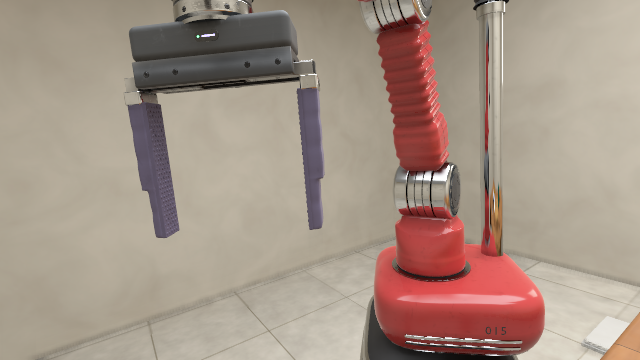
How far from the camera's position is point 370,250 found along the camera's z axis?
10.276 feet

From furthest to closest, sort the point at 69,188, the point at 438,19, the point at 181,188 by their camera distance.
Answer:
the point at 438,19, the point at 181,188, the point at 69,188

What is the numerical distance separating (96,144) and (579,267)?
3.394 m

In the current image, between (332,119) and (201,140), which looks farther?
(332,119)

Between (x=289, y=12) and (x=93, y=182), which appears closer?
(x=93, y=182)

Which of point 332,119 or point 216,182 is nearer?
point 216,182

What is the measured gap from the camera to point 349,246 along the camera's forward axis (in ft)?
10.243

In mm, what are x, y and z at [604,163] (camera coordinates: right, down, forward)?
(1904, -110, 2170)

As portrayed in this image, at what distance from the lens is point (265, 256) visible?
264.1 centimetres

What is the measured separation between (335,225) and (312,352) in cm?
137.3

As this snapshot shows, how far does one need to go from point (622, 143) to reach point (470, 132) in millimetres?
1047

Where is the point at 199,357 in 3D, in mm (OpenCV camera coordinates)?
(-663, 977, 1784)

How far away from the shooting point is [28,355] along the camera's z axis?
1.865 metres

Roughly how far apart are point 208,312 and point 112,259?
0.709 m

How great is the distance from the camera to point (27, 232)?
5.974ft

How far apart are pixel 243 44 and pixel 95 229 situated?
222.7 cm

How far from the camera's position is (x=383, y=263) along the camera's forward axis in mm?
802

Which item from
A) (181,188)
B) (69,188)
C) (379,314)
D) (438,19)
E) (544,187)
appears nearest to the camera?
(379,314)

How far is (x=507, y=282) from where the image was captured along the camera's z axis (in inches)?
25.97

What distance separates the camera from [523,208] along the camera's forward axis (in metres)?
2.645

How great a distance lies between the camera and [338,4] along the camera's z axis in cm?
283.9

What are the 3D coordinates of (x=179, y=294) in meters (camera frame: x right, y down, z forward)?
(-0.995, 0.811, 2.296)

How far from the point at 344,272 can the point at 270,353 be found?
1057mm
